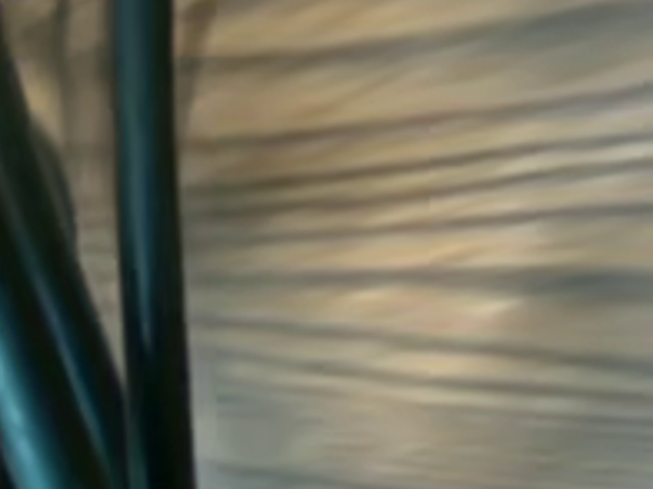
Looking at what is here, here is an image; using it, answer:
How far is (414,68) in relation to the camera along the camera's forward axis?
0.134 m

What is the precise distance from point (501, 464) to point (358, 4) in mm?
64

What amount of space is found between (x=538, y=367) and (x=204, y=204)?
5.6 cm

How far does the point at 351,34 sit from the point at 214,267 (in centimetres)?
4.8

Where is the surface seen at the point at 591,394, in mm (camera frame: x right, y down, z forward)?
(32, 19, 136)

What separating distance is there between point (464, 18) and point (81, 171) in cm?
7.7

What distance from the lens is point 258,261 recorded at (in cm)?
16.3

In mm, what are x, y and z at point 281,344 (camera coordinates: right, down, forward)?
(-7, 15, 166)

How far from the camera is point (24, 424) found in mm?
69

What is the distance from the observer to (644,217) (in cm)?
12.4

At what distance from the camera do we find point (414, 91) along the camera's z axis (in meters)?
0.135

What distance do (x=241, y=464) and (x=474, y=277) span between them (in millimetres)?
64

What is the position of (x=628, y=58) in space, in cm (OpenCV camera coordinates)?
(3.1, -1.9, 11.8)

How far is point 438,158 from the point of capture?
0.137m

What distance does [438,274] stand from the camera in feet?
0.472

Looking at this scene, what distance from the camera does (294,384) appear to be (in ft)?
0.551

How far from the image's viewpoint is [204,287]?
6.78 inches
